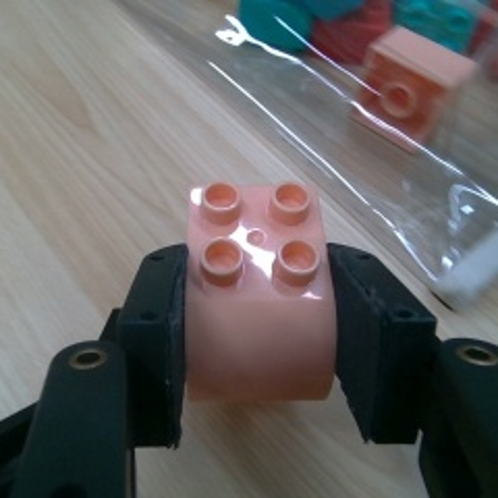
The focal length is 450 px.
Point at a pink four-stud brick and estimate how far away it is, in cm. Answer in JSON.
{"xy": [258, 285], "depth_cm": 9.1}
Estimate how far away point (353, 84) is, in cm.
19.3
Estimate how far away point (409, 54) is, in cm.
15.5
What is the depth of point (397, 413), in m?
0.074
